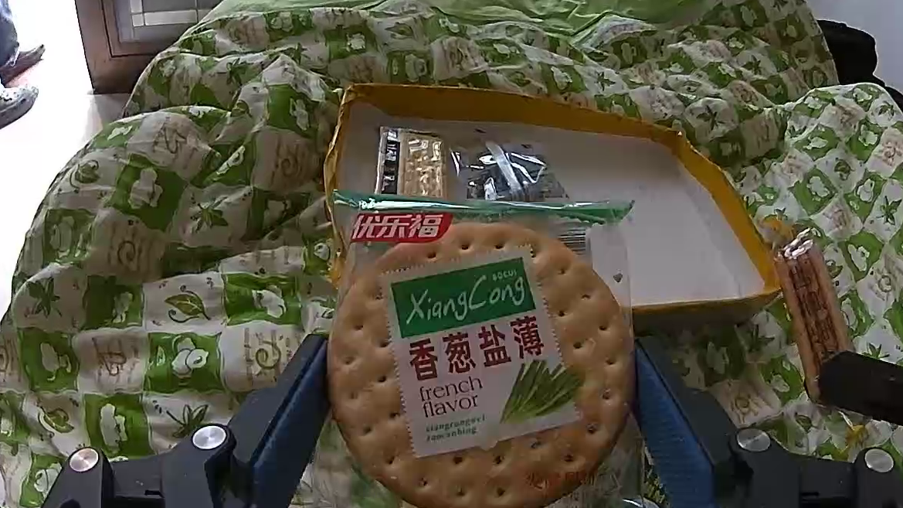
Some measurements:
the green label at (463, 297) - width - 0.5 inches.
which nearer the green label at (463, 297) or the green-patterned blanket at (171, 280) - The green label.
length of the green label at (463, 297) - 1.2 inches.
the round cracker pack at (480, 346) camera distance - 4.1 inches.
